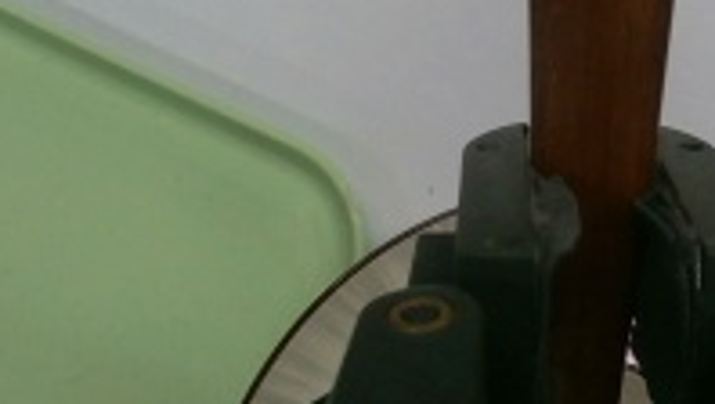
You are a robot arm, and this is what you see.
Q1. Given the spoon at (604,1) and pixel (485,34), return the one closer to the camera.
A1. the spoon at (604,1)

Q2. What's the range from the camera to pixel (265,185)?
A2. 23.5 cm

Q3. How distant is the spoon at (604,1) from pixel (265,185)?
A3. 16.8 cm

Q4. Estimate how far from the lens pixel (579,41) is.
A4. 7.8 cm

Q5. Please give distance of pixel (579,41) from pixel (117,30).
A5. 20.8 cm

